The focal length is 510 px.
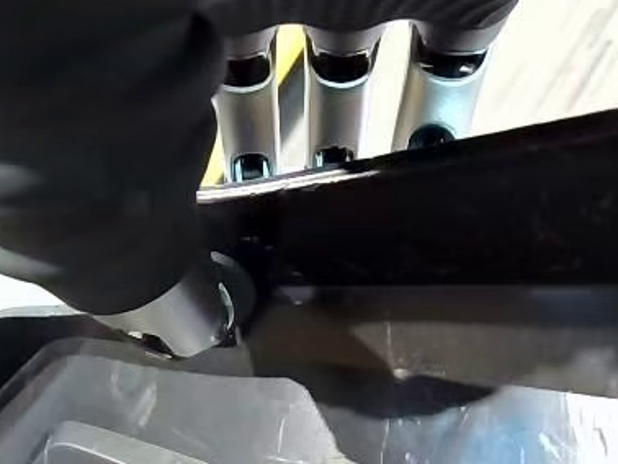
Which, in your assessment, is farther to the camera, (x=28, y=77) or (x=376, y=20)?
(x=376, y=20)

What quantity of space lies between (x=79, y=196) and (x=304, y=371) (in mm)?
76

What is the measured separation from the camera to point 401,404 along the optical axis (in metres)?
0.111

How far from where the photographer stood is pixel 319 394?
11.9cm

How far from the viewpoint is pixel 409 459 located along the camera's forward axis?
102mm

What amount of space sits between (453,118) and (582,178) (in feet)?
0.121

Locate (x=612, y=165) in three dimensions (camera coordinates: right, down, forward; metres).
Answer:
(0.056, -0.012, 0.098)

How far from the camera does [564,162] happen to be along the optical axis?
0.102 m

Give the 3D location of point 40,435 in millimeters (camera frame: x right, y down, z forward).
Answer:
(-96, 73, 180)

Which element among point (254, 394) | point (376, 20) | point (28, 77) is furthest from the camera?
point (254, 394)

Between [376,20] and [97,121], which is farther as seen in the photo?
[376,20]

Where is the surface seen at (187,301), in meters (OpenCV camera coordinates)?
(-0.023, 0.013, 0.097)

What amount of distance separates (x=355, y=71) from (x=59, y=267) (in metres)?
0.089

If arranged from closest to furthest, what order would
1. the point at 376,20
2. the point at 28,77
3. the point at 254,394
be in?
the point at 28,77, the point at 376,20, the point at 254,394

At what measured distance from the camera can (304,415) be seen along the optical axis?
11.7cm

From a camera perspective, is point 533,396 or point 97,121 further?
point 533,396

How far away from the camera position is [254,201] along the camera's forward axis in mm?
133

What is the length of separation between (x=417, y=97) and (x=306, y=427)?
0.082 meters

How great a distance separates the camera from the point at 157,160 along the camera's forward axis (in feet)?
0.225

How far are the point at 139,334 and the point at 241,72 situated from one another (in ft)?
0.234

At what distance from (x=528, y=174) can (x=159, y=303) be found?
0.077 m

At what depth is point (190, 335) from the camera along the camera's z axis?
0.103m

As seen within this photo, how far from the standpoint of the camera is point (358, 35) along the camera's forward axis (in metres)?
0.121
